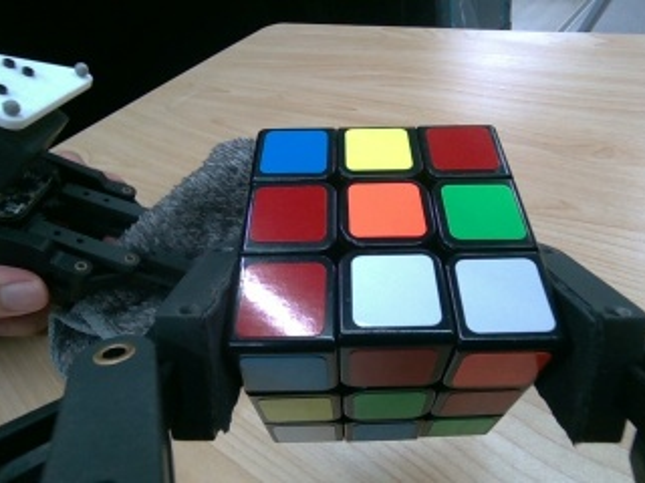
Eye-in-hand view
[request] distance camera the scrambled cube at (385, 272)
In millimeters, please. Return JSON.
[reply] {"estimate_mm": 80}
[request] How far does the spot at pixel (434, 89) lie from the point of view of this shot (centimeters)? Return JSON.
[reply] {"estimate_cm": 38.5}
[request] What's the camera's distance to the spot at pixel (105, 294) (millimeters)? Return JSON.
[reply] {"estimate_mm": 227}
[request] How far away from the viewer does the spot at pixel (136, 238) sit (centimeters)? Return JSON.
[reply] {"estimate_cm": 23.0}
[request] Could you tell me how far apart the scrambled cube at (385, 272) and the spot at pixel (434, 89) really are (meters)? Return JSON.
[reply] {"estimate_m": 0.348}
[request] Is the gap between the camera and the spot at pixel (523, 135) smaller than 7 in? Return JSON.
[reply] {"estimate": false}
